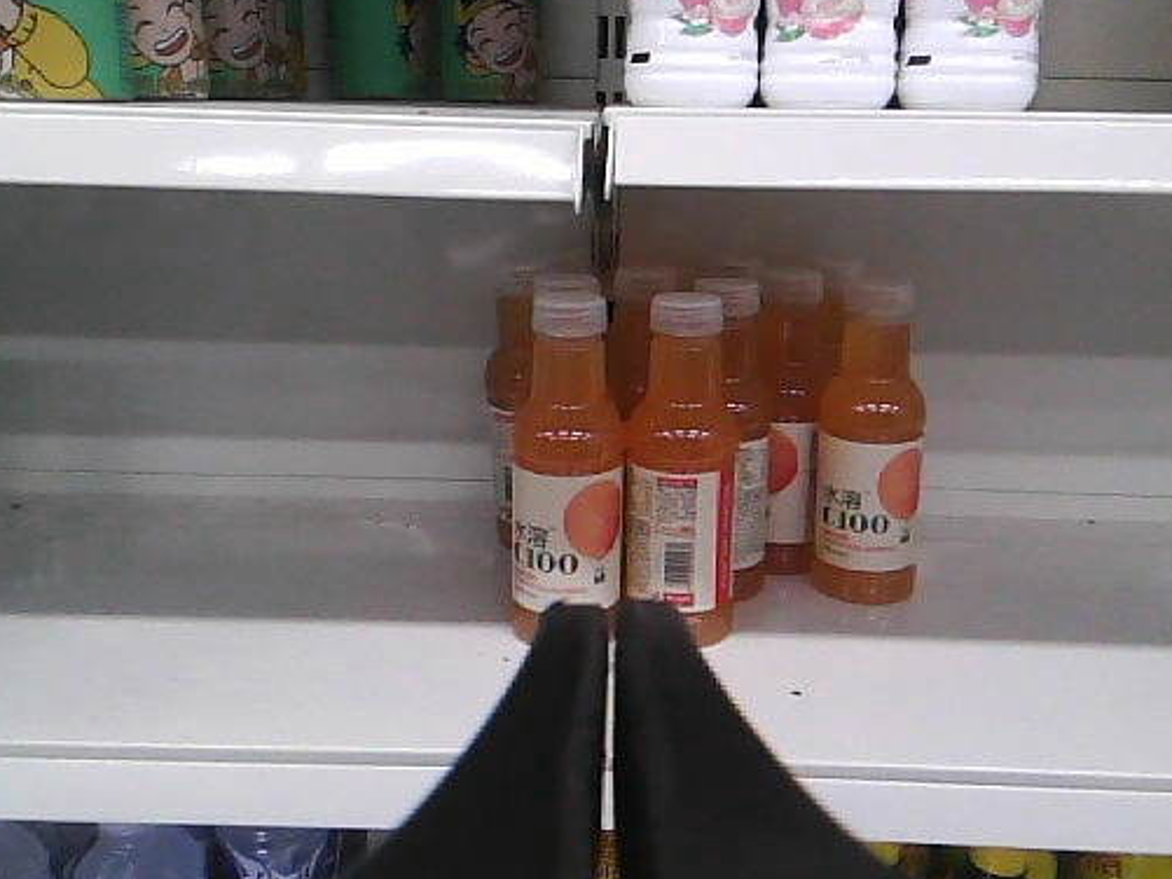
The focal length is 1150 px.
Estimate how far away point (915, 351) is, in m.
0.838
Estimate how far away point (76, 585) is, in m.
0.719
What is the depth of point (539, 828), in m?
0.075
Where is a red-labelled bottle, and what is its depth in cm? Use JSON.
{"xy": [871, 452], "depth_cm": 68.6}
